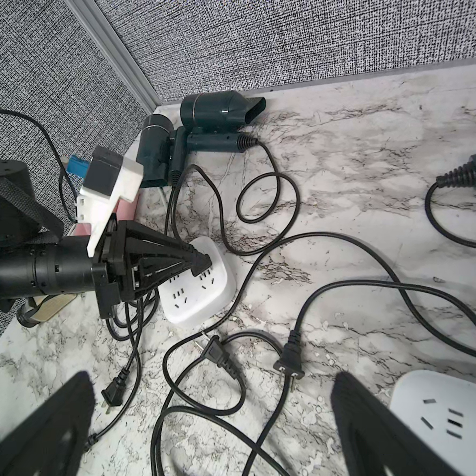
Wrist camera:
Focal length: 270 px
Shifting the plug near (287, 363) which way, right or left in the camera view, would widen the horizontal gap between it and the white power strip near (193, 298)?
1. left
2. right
2
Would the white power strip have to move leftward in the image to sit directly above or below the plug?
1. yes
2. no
2
